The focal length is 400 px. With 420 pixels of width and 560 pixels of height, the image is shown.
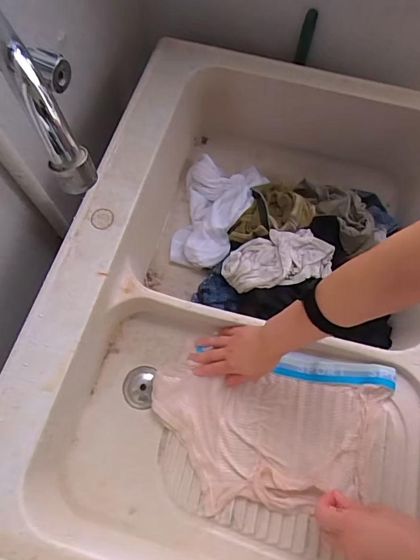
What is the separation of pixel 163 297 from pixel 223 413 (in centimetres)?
19.7

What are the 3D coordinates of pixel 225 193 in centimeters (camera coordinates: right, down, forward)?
(3.1, -17.7, 78.9)

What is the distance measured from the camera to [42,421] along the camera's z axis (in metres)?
0.523

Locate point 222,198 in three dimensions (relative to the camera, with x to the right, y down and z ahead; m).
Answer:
(0.026, -0.163, 0.779)

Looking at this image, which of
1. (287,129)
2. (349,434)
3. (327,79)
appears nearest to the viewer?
(349,434)

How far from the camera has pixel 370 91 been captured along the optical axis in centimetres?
68.6

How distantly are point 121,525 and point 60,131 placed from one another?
0.557 metres

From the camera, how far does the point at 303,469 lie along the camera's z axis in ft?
1.801

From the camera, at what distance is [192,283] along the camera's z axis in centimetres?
76.9

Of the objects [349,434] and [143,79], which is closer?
[349,434]

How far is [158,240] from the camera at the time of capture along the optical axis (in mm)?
791

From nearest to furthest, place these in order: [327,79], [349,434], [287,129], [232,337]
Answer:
[349,434] < [232,337] < [327,79] < [287,129]

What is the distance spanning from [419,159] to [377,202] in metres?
0.108

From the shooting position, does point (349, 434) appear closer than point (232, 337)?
Yes

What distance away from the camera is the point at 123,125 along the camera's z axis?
0.665 m

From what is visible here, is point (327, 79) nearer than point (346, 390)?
No

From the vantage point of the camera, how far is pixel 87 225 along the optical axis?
60.7 cm

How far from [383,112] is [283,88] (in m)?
0.187

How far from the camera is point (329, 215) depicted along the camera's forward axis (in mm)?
706

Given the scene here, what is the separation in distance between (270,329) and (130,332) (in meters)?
0.263

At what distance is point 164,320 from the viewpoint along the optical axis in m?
0.674

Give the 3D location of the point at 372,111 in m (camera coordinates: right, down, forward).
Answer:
(0.298, -0.310, 0.699)

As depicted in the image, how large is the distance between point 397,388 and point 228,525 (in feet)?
0.971
